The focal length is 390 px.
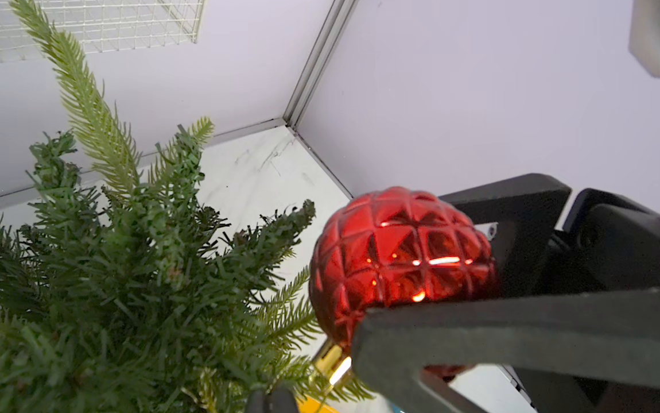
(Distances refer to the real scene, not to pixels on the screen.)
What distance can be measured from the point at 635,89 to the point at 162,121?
662 millimetres

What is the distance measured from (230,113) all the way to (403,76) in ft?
1.076

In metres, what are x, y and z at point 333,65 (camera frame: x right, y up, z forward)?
(0.001, 0.274, 0.798)

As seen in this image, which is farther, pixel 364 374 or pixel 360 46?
pixel 360 46

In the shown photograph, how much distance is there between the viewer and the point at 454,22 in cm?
63.9

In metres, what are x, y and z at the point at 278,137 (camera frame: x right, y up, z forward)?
(-0.114, 0.138, 0.810)

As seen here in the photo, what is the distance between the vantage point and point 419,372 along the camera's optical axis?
4.07 inches

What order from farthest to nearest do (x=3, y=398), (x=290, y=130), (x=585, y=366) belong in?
(x=290, y=130), (x=585, y=366), (x=3, y=398)

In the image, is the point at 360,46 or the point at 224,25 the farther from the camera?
the point at 360,46

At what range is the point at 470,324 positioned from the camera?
10.1 cm

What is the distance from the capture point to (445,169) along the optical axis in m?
0.721

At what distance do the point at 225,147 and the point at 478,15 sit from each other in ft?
1.531

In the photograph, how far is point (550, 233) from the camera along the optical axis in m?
0.157

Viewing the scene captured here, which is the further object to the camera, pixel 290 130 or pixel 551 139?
pixel 290 130

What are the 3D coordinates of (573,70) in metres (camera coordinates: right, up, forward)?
(0.324, 0.175, 0.571)

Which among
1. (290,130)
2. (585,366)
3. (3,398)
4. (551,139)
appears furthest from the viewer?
(290,130)

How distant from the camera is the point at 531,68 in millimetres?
597

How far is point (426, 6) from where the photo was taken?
0.656 meters

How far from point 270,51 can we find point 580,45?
459 millimetres

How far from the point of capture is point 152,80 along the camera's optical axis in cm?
53.2

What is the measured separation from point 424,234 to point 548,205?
66 millimetres

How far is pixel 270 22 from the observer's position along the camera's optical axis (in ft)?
2.076

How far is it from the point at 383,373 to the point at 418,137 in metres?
0.666
